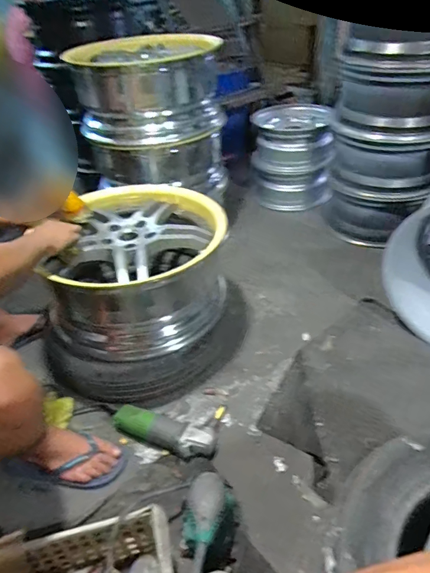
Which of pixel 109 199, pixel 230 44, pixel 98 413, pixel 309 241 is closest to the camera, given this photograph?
pixel 98 413

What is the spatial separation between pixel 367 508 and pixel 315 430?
27.2cm

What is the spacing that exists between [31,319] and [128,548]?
77.1 cm

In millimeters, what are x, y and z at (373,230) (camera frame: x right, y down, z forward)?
(595, -212, 1487)

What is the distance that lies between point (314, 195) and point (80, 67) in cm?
99.6

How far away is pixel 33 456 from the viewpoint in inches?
35.01

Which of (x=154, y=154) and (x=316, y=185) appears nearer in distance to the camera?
(x=154, y=154)

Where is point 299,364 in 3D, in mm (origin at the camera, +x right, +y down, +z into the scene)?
(223, 207, 1050)

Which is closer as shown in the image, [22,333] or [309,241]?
[22,333]

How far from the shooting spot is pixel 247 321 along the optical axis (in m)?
1.159

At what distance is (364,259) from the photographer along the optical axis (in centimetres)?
145.5

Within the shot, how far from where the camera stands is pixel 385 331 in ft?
3.682

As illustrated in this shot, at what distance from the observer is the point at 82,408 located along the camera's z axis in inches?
39.92

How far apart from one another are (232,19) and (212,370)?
5.501 feet

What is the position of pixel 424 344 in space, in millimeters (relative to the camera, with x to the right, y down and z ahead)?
(568, 158, 1073)

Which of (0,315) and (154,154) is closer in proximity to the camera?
(0,315)

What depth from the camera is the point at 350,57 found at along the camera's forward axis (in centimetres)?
124.9

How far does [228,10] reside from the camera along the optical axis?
181.3 cm

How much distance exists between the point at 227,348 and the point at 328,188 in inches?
35.90

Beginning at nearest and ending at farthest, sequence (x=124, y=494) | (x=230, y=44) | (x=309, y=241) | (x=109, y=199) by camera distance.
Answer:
(x=124, y=494)
(x=109, y=199)
(x=309, y=241)
(x=230, y=44)

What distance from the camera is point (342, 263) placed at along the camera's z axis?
1462 mm

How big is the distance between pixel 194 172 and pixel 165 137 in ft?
0.501

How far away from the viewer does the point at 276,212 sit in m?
1.717
